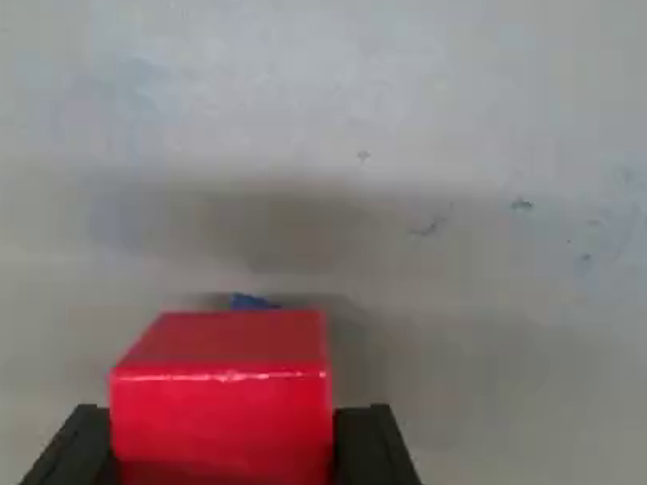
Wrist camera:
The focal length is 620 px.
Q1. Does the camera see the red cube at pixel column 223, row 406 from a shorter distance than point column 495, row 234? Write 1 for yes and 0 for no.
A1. 1

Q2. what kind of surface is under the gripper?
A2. A pale, scuffed flat surface

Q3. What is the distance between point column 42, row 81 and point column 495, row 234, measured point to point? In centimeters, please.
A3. about 18 centimetres

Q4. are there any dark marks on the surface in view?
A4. Yes, there are a few small dark marks on the right side.

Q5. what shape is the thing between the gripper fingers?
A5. It's a block with flat faces, roughly like a cube.

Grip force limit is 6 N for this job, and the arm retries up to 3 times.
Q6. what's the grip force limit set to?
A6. The grip force limit is 6 N.

